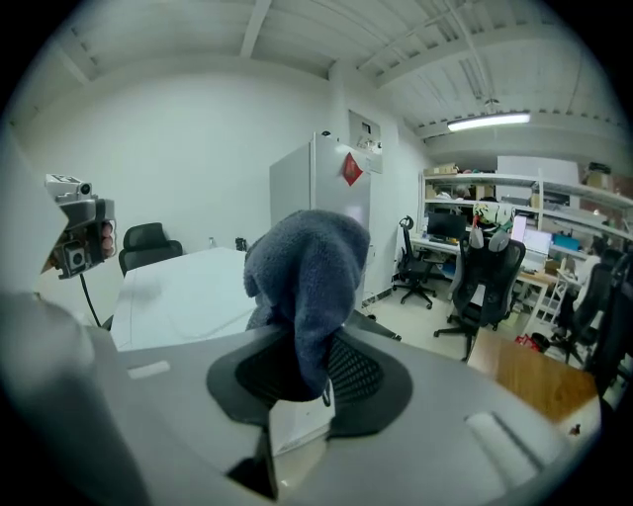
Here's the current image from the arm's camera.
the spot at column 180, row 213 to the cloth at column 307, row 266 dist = 129 centimetres.
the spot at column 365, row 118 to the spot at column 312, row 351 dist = 187 centimetres.
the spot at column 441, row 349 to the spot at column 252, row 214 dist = 207 centimetres.
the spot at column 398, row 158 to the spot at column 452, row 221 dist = 128 centimetres.
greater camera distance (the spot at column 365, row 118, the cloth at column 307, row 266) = The spot at column 365, row 118.
